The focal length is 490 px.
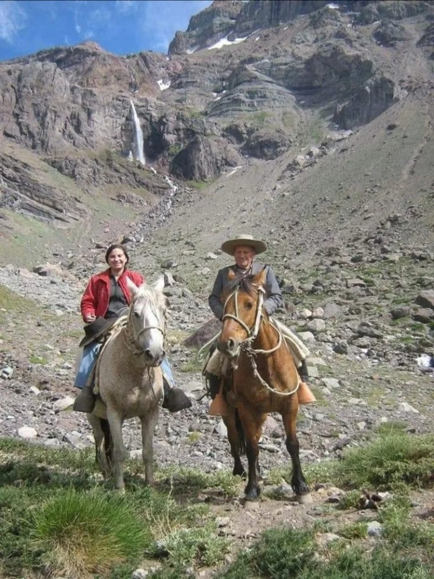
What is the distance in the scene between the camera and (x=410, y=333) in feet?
57.9

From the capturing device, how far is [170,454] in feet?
29.0

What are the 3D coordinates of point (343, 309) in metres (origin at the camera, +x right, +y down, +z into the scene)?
(5.50, 0.85, 21.14)

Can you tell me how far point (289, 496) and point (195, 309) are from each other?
17.2 metres

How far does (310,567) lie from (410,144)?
55.7m

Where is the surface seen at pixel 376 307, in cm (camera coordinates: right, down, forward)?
(685, 77, 2088)

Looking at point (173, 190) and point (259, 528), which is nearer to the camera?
point (259, 528)

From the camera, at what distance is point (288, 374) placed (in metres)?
6.05

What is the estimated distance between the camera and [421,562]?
3740 mm

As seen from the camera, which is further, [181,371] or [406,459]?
[181,371]

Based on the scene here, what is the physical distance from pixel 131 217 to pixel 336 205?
31952mm

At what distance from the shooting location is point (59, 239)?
56125 millimetres

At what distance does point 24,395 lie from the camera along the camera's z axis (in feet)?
36.9

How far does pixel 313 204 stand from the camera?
48156 millimetres

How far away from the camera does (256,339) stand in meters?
5.72

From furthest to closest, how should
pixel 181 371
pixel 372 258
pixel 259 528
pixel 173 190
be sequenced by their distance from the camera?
pixel 173 190, pixel 372 258, pixel 181 371, pixel 259 528

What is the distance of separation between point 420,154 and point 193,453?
4892cm

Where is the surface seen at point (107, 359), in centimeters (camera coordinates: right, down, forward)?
(-141, 90, 621)

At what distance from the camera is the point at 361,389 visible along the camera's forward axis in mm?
12594

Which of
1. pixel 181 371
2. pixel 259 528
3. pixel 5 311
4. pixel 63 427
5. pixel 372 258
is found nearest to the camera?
pixel 259 528

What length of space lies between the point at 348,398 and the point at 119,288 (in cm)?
730

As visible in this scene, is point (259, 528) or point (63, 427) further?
point (63, 427)

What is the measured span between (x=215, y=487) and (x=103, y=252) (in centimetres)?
4542
